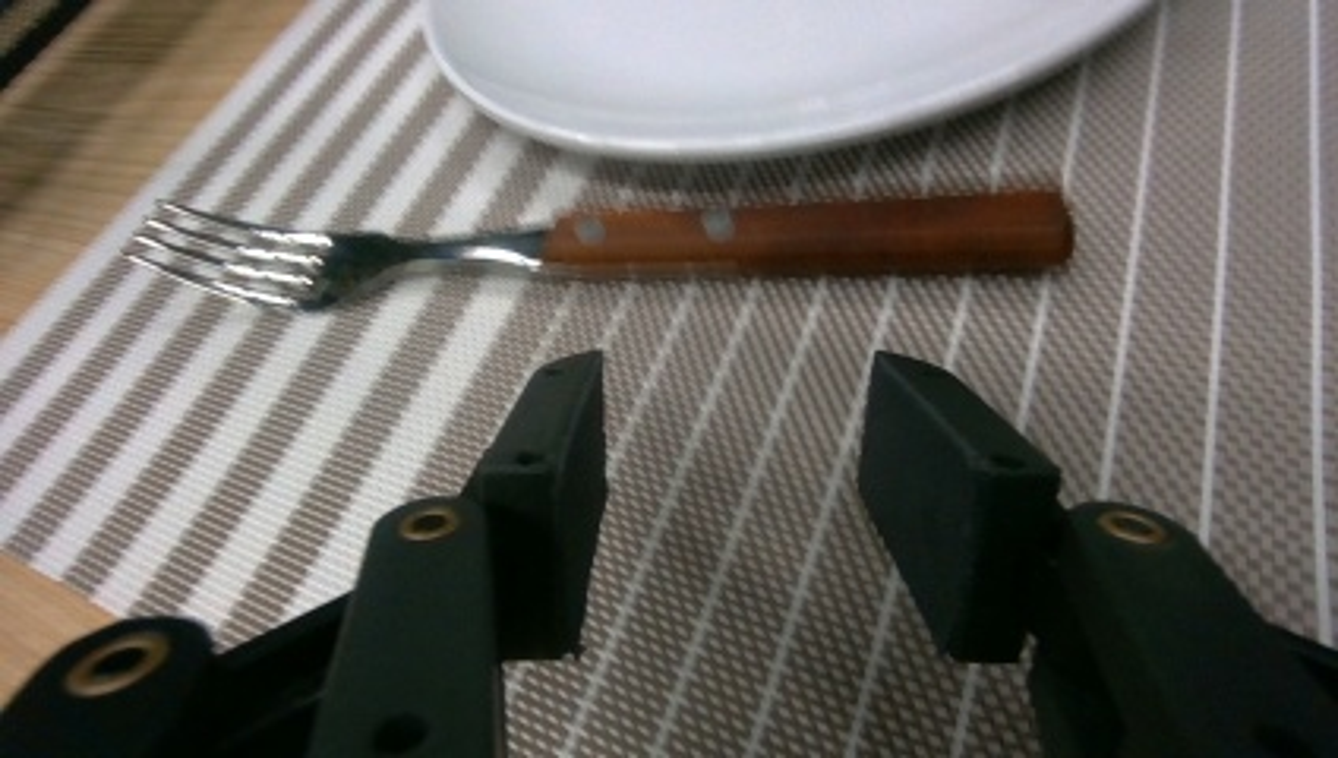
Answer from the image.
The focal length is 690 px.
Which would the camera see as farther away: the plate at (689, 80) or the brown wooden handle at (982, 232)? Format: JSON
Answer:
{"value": "plate"}
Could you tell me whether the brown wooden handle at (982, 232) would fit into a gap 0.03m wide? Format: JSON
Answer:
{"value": true}
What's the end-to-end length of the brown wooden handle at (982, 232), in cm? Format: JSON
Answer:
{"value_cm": 10.0}
